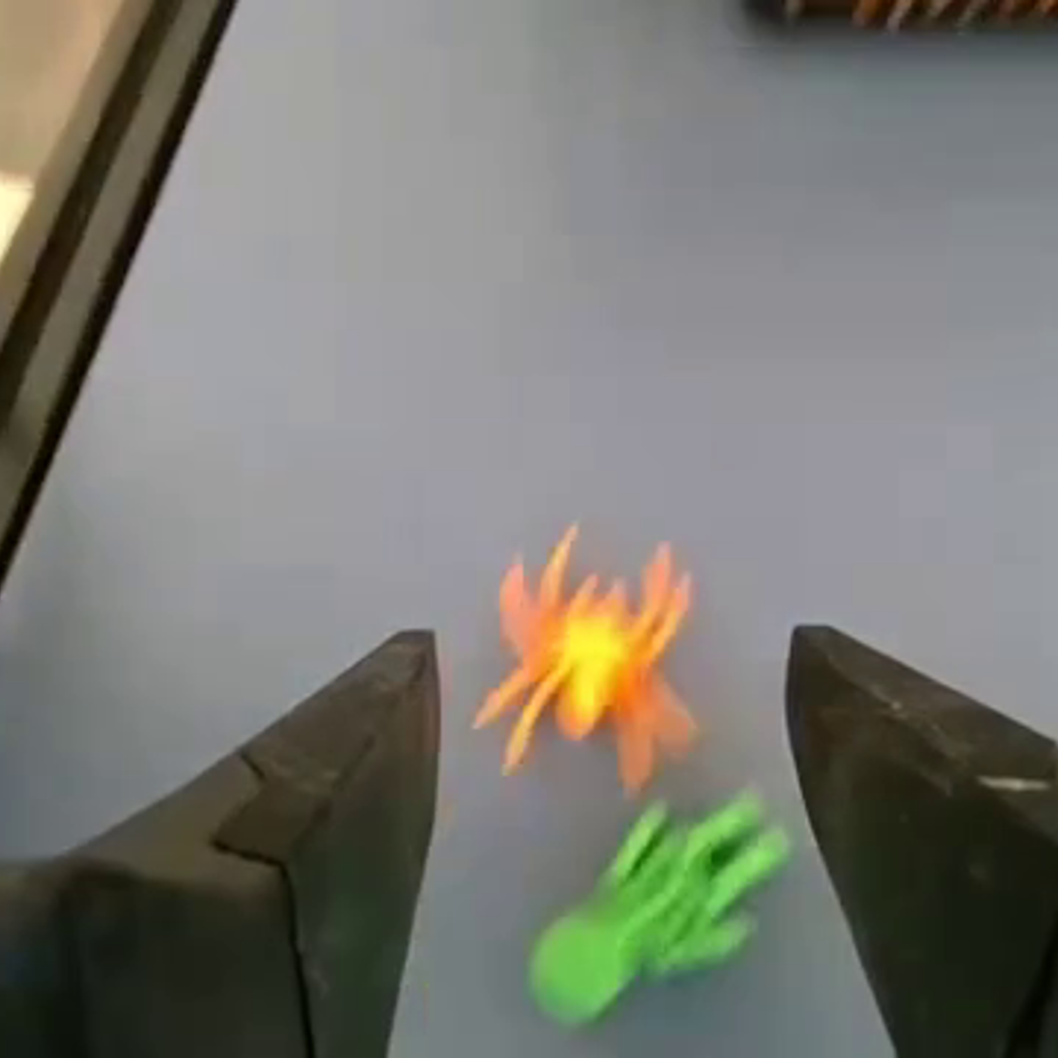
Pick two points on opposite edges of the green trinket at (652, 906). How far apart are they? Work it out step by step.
Actual size ≈ 1.8 cm
Edge pixels: (607, 868), (720, 962)
Size in pixels = √((720 - 607)² + (962 - 868)²) = 147 px
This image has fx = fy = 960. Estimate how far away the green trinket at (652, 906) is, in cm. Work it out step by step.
Depth = focal length × actual size / size in pixels = 960 × 1.8 / 147 = 11.8 cm
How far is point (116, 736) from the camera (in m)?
0.138
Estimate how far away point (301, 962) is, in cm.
6.1
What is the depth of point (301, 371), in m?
0.162
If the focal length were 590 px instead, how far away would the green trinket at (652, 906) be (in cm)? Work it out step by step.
Depth = focal length × actual size / size in pixels = 590 × 1.8 / 147 = 7.2 cm
